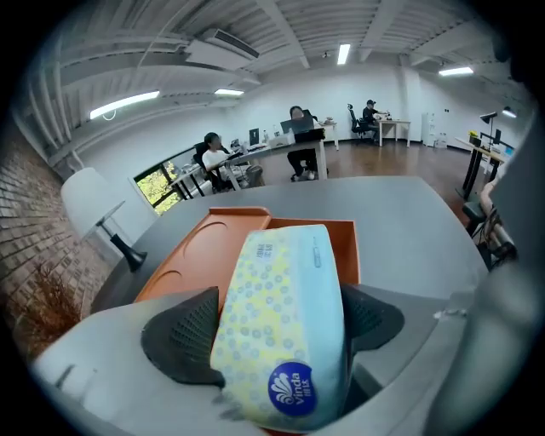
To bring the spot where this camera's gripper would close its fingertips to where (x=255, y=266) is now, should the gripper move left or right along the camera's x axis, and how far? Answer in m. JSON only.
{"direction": "left", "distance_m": 0.020}

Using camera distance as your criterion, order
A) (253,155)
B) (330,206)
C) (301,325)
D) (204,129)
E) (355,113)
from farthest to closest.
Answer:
(204,129) > (355,113) > (253,155) > (330,206) > (301,325)

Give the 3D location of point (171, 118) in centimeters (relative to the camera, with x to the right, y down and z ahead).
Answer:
(-257.9, -253.0, 222.5)

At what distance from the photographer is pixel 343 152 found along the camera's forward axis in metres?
2.518

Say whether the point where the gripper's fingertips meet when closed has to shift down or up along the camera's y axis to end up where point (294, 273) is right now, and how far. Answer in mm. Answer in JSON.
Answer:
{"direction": "up", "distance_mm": 21}

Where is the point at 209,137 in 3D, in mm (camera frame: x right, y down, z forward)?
(-907, -1141, 1512)

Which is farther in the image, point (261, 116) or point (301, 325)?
point (261, 116)

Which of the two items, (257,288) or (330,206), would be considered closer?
(257,288)

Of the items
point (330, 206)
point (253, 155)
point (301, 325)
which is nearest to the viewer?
point (301, 325)

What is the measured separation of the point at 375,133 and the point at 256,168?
320.4 centimetres

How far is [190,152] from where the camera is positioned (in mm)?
2918

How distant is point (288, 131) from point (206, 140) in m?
1.160

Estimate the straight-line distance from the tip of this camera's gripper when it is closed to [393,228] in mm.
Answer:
356

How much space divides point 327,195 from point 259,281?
474 millimetres

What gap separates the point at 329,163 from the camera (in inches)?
87.13

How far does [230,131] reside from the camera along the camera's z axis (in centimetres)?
387.5

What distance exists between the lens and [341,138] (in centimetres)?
297.8

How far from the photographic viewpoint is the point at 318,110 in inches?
107.48

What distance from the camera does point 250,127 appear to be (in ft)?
11.670

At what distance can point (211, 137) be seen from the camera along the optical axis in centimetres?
152.1

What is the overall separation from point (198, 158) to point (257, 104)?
2.987 m

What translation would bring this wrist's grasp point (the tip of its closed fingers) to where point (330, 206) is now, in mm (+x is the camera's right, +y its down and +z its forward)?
(188, -96, 311)

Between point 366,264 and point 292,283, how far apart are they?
10.59 inches

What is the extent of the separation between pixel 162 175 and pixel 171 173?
0.250m

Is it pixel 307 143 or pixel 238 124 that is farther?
pixel 238 124

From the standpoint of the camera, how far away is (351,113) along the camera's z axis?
7.879 feet

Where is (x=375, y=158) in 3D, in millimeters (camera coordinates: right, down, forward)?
(1938, -1152, 1954)
